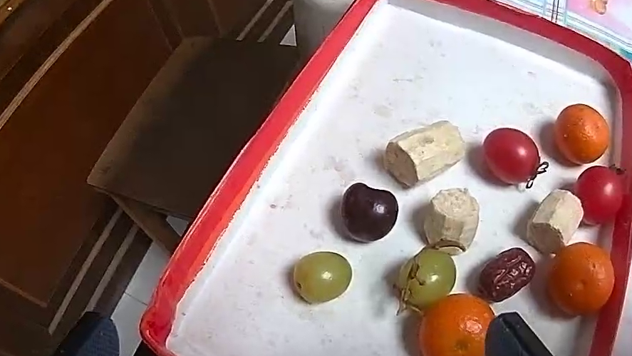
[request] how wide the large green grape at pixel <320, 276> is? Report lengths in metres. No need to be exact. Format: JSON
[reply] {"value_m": 0.03}
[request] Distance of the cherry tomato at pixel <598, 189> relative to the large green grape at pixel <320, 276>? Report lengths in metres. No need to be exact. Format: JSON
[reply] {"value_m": 0.16}
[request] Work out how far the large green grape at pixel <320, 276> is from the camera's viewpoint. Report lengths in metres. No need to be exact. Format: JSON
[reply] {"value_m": 0.20}
